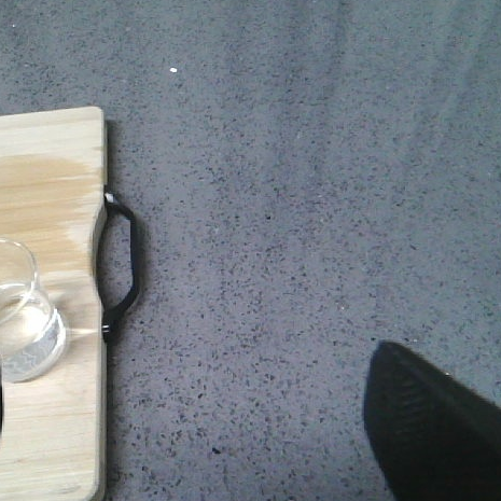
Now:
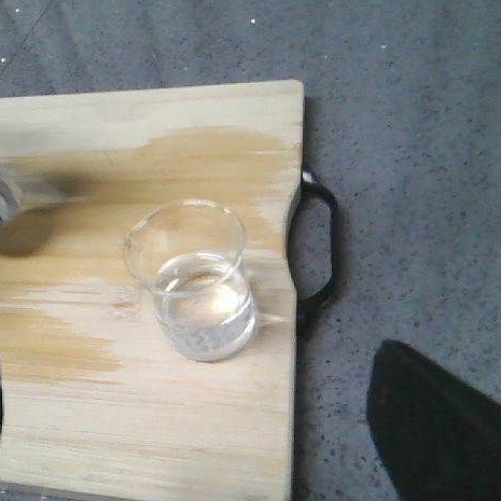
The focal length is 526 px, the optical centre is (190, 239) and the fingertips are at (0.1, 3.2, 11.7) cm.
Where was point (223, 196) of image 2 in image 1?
[34, 223]
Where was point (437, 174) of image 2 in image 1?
[217, 184]
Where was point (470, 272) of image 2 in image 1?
[241, 266]
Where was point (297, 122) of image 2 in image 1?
[99, 147]
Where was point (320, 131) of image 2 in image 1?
[122, 153]
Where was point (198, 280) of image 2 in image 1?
[9, 307]
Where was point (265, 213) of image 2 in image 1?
[72, 236]
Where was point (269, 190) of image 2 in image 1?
[76, 213]
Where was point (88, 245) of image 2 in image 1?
out of view
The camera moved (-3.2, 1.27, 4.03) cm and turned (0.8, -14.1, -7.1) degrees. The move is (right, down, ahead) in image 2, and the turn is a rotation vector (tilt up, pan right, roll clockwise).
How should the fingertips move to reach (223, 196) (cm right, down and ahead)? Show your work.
Same point in image 1: (34, 223)
Lens distortion: small
Corrected for the turn = (34, 223) rotated by (-0.8, 14.1, 7.1) degrees = (170, 220)
Shift in x = 170 - 223 = -53 px
Pixels from centre = 170 - 190 = -20 px
Depth = (focal length × move right - pixels from centre × move ahead) / shift = (526 × (-3.2) - (-20) × 4.03) / (-53) = (-1683.2 - (-80.6)) / (-53) = -1602.6 / (-53) = 30.2 cm
Right of the camera = (x - centre x) × depth / focal length = (223 - 190) × 30.2 / 526 = 1.9 cm
Down from the camera = (y - centre y) × depth / focal length = (196 - 239) × 30.2 / 526 = -2.5 cm
Offset = (right, down, depth) - fingertips = (1.9, -2.5, 30.2) - (0.1, 3.2, 11.7) = (1.8, -5.7, 18.5) cm
Between the fingers? no
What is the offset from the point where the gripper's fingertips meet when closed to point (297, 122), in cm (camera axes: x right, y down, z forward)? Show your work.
Same point in image 1: (99, 147)
Lens distortion: small
Corrected for the turn = (99, 147) rotated by (-0.8, 14.1, 7.1) degrees = (241, 153)
Shift in x = 241 - 297 = -56 px
Pixels from centre = 241 - 190 = 51 px
Depth = (focal length × move right - pixels from centre × move ahead) / shift = (526 × (-3.2) - 51 × 4.03) / (-56) = (-1683.2 - 205.53) / (-56) = -1888.73 / (-56) = 33.7 cm
Right of the camera = (x - centre x) × depth / focal length = (297 - 190) × 33.7 / 526 = 6.9 cm
Down from the camera = (y - centre y) × depth / focal length = (122 - 239) × 33.7 / 526 = -7.5 cm
Offset = (right, down, depth) - fingertips = (6.9, -7.5, 33.7) - (0.1, 3.2, 11.7) = (6.8, -10.7, 22.0) cm
Between the fingers? no
